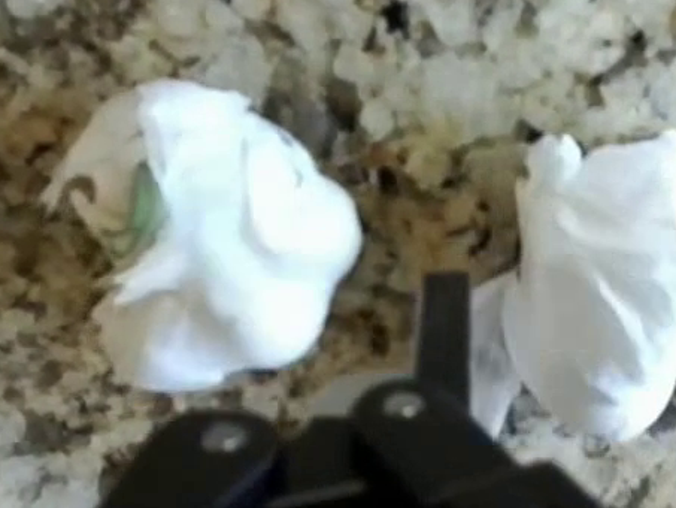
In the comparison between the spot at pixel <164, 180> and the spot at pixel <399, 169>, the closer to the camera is the spot at pixel <164, 180>.
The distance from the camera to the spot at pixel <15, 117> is 21 centimeters.
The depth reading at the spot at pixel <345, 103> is 20 centimeters.
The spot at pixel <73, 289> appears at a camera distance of 22 centimeters.
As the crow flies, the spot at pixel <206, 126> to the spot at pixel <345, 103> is 3 centimeters.
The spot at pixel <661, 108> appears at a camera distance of 20 centimeters.
